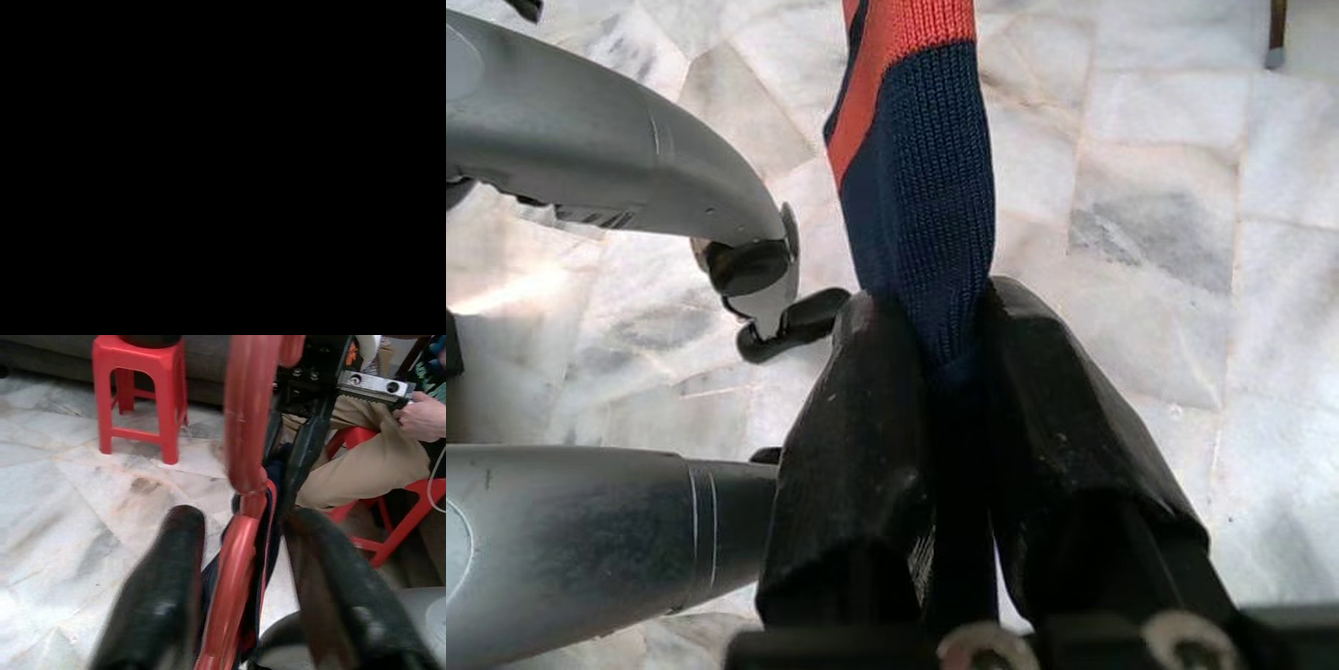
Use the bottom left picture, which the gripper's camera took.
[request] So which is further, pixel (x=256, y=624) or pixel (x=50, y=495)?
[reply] pixel (x=50, y=495)
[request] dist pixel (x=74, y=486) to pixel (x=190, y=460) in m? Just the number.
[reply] 0.485
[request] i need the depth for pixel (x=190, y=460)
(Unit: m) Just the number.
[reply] 1.266
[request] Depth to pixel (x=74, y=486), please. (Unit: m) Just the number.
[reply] 1.014
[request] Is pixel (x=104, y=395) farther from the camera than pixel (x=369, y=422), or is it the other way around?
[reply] pixel (x=104, y=395)
